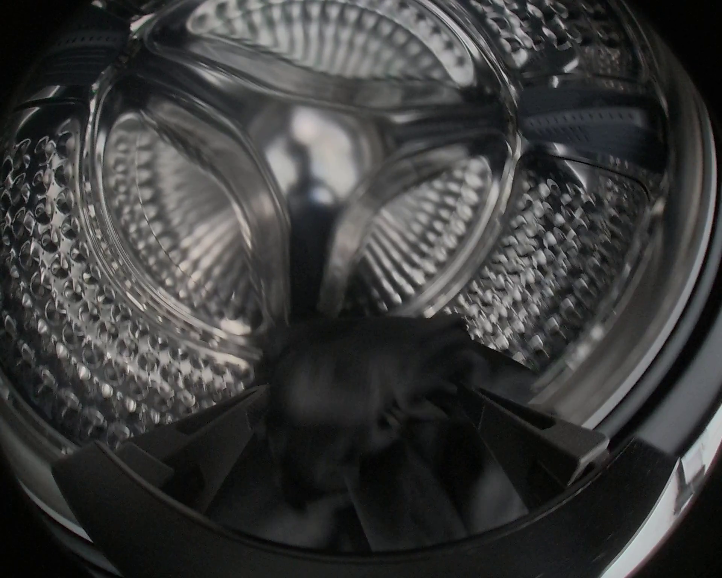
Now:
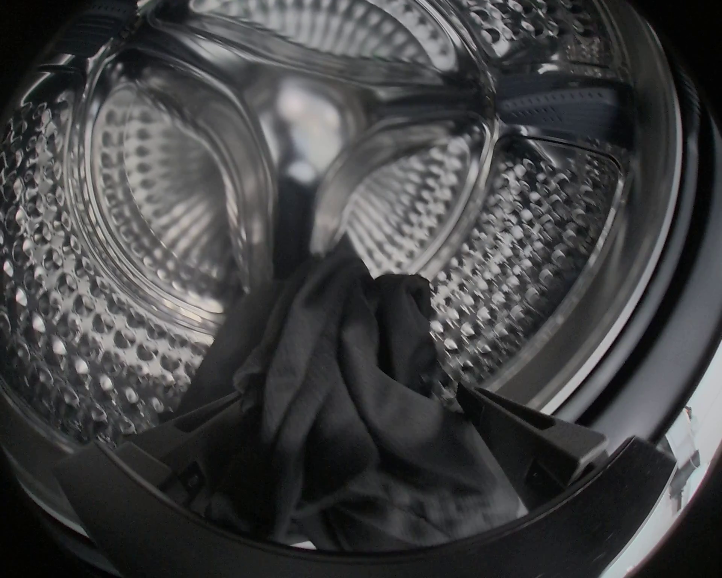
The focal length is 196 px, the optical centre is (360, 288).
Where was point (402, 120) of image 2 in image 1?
[420, 146]
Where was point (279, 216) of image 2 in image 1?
[293, 250]
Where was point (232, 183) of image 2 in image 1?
[244, 217]
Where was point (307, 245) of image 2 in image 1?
[322, 278]
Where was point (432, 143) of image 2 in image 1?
[452, 166]
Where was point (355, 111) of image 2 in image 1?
[370, 137]
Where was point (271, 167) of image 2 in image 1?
[282, 203]
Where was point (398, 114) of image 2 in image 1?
[415, 140]
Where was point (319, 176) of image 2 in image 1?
[336, 207]
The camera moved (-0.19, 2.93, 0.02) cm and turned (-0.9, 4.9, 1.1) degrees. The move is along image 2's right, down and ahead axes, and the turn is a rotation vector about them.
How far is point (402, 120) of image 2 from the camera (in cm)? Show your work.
In image 1: (420, 146)
Lens distortion: too large to triangulate
Depth ≈ 15.0 cm
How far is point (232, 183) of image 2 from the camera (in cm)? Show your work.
In image 1: (244, 217)
Lens distortion: too large to triangulate
Depth ≈ 13.6 cm
